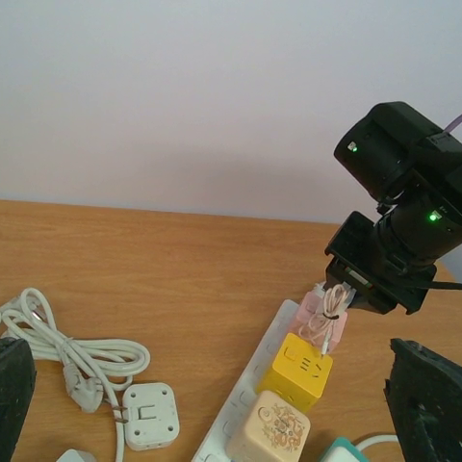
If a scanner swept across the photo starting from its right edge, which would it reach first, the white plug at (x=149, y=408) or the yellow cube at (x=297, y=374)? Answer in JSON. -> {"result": "the yellow cube"}
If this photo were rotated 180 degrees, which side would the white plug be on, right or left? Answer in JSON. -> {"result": "right"}
